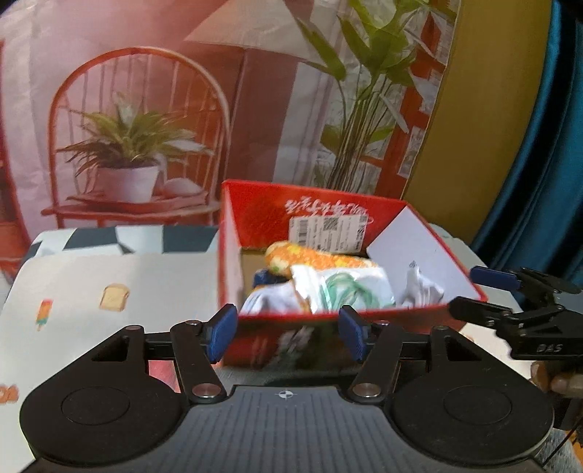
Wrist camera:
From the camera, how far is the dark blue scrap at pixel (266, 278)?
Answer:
Roughly 351mm
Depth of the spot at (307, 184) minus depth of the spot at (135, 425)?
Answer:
Roughly 615mm
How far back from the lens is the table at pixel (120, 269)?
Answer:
Roughly 360mm
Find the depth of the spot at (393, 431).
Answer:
Roughly 44mm
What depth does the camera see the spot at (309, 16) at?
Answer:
Roughly 393mm
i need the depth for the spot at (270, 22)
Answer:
Roughly 388mm
